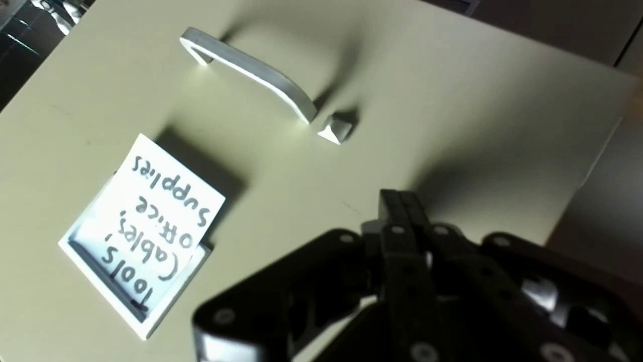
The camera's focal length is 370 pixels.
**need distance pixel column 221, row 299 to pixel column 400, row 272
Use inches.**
1.9 in

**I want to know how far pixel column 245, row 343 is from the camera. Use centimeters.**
8.6 cm

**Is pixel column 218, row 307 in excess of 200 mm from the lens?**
no

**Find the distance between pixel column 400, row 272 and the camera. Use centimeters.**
9.9 cm

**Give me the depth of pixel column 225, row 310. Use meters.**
0.091 m

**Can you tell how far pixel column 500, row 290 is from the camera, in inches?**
3.6 in

